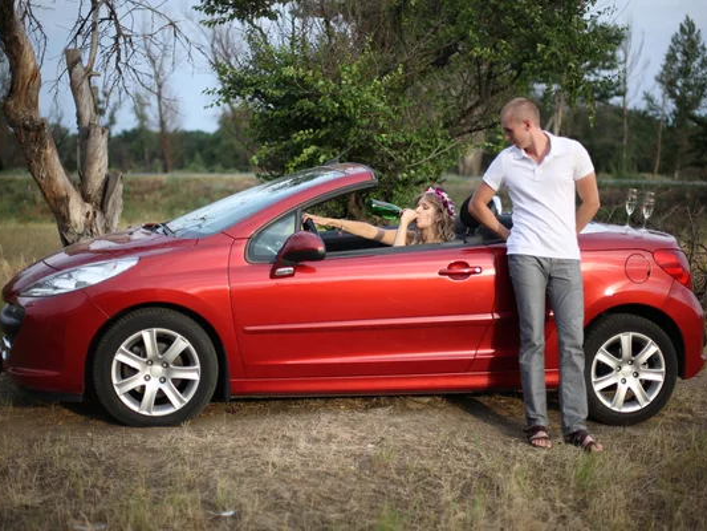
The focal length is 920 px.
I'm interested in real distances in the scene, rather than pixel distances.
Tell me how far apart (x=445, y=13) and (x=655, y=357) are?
9478mm

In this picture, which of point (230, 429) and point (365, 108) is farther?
point (365, 108)

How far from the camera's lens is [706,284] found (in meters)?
8.31

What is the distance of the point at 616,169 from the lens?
3408 centimetres

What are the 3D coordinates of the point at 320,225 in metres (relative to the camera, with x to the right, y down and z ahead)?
(-0.24, -0.29, 6.56)

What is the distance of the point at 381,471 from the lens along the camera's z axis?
458 centimetres

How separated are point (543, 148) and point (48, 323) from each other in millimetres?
2927

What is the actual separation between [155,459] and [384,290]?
5.21ft

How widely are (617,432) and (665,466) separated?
756 millimetres

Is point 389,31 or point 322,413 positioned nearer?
point 322,413

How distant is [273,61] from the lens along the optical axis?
12.5 meters

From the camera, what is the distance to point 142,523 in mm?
3760

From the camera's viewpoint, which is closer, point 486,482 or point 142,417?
point 486,482

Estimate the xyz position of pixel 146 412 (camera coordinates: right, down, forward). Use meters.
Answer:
(-1.18, 0.84, 5.28)

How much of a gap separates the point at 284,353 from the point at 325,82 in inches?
290

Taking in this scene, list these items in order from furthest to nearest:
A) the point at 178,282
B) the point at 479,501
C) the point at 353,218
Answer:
1. the point at 353,218
2. the point at 178,282
3. the point at 479,501

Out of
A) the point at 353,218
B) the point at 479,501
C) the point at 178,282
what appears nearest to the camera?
the point at 479,501

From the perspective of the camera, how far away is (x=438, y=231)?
19.6ft

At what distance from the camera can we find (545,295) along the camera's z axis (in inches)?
209

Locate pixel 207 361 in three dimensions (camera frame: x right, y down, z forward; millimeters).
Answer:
(-826, 544, 5223)

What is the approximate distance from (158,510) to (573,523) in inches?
70.0

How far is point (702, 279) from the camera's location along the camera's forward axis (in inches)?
331

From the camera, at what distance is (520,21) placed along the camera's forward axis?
13.7 meters
